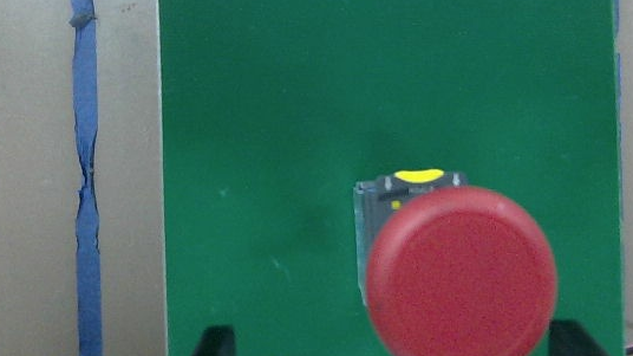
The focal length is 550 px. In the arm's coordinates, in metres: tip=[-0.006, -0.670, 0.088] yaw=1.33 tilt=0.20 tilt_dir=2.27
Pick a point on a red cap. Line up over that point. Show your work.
Red cap: at (461, 284)
Where the gripper would land: (388, 338)
Error right in the image ≈ 0.014 m
Error up in the image ≈ 0.020 m
Image right, in the arm's axes = (cos(yaw), sin(yaw)) = (cos(1.33), sin(1.33)) = (0.238, 0.971)
Image up, in the arm's axes = (-sin(yaw), cos(yaw)) = (-0.971, 0.238)
Move = error right * image right + error up * image up = 0.014 * (0.238, 0.971) + 0.020 * (-0.971, 0.238) = (-0.016, 0.018) m
Target = tip + move = (-0.006, -0.670) + (-0.016, 0.018) = (-0.022, -0.652) m
Length of the move = sqrt((-0.016)^2 + 0.018^2) = 0.024 m
Lined up before the move (within 0.02 m)? 0.024 >= 0.02, so no
